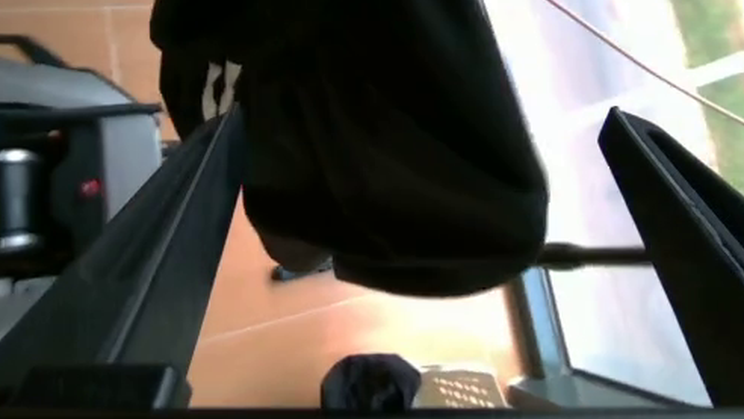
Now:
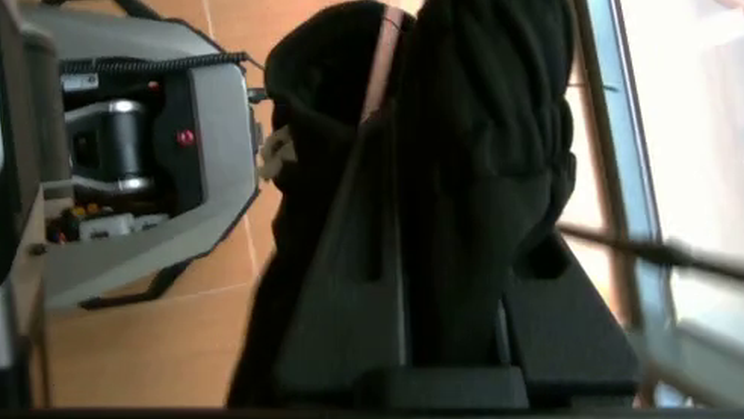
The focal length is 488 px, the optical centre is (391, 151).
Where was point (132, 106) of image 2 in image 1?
[26, 156]
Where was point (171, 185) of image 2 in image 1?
[67, 240]
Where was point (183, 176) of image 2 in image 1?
[83, 228]
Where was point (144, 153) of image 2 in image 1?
[36, 207]
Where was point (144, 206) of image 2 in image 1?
[28, 268]
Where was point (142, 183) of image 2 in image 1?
[30, 240]
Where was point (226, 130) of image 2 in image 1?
[134, 182]
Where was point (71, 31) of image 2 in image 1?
out of view
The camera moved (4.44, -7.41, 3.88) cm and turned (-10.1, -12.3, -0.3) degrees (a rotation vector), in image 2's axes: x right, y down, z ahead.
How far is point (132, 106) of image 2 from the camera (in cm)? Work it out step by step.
Same point in image 1: (26, 156)
Lens distortion: too large to triangulate
Estimated depth ≈ 96.4 cm
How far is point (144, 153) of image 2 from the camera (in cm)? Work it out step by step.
Same point in image 1: (36, 207)
Lens distortion: small
Without the rotation = (36, 207) rotated by (10.1, 12.3, 0.3) degrees = (177, 118)
Parallax in y = 118 − 153 = -35 px
Pixels from centre = 118 − 151 = -33 px
Depth = (focal length × move down − pixels from centre × move ahead) / parallax = (488 × (-7.41) − (-33) × 3.88) / (-35) = (-3616.08 − (-128.04)) / (-35) = -3488.04 / (-35) = 99.7 cm
